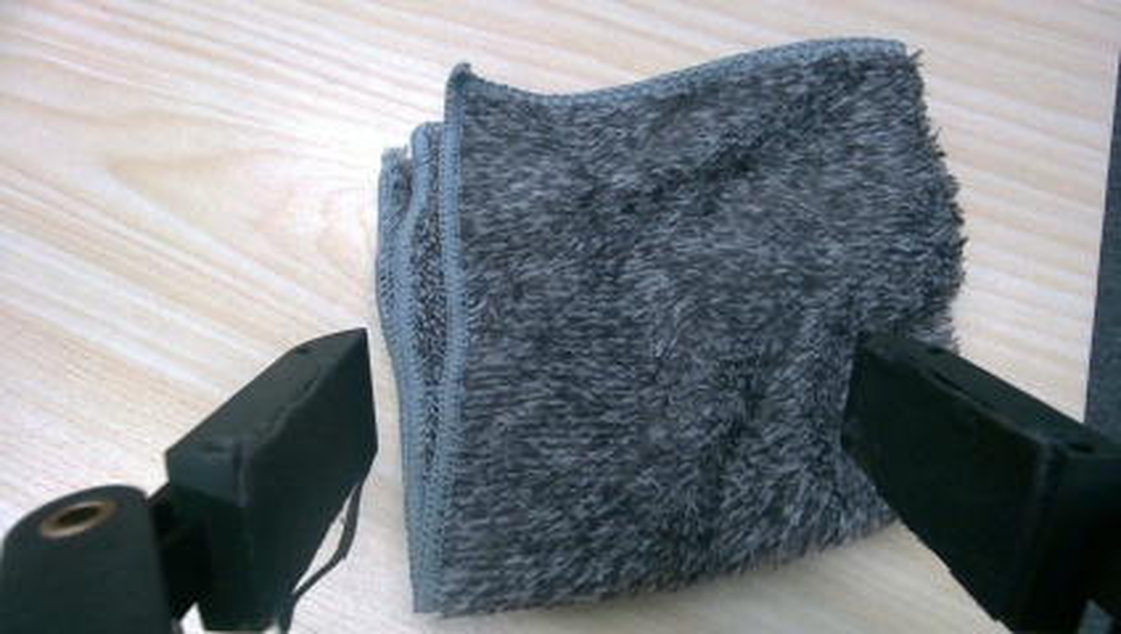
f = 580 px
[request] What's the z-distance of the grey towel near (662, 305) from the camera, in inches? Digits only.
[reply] 6.0
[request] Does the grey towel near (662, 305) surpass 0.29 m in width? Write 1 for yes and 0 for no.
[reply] 0
